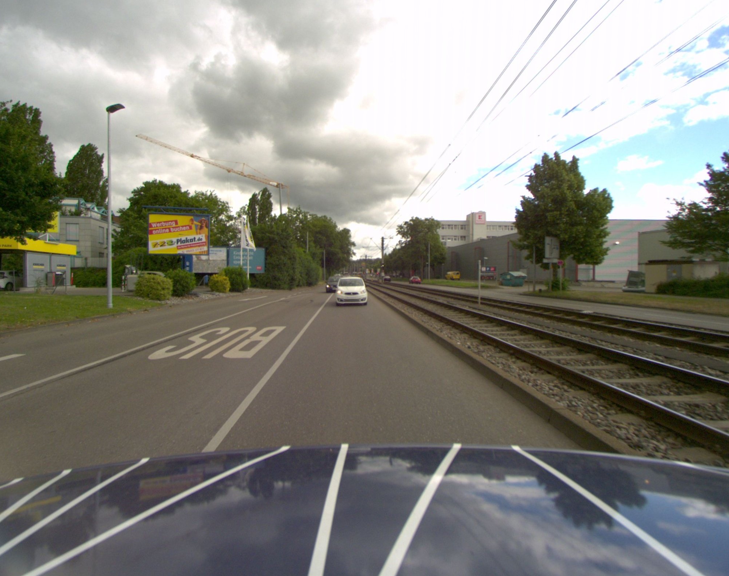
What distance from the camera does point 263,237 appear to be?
3455cm

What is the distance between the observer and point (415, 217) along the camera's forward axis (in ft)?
235

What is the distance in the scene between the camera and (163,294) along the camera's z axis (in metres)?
16.5

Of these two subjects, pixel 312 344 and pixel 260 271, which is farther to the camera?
pixel 260 271

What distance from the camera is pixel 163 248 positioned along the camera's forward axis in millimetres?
20522

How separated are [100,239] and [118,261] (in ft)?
25.2

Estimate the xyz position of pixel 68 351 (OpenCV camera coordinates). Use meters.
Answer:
(-6.86, 1.46, 7.31)

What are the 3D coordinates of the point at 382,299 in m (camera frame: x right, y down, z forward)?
(0.95, 0.67, 19.58)

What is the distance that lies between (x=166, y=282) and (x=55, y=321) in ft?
23.3

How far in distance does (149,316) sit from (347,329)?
27.7 feet

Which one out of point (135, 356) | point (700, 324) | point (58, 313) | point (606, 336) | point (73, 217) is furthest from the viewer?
point (73, 217)

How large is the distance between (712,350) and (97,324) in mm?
16705

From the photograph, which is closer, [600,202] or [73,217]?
[600,202]

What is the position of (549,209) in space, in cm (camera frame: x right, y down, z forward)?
(1436, -622, 2684)

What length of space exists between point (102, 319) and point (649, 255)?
38899 mm

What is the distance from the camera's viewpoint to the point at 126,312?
12.8 metres

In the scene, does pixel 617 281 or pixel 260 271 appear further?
pixel 617 281

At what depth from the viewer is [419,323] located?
33.5 ft

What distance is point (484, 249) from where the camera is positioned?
77.5m

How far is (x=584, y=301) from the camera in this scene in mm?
22564

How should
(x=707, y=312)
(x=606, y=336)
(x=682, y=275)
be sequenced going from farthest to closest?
1. (x=682, y=275)
2. (x=707, y=312)
3. (x=606, y=336)

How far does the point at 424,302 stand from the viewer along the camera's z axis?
60.4 feet

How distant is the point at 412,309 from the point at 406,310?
1.02 m
